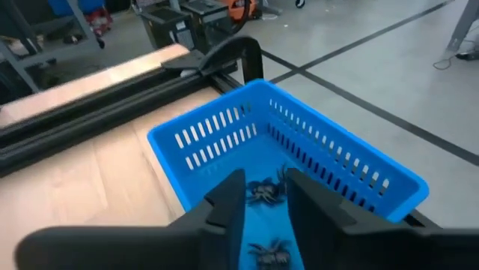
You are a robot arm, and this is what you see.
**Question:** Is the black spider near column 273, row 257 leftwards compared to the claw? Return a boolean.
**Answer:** false

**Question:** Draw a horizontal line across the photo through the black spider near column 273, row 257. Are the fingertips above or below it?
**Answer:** above

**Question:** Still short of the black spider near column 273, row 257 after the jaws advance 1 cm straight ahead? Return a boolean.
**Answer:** true

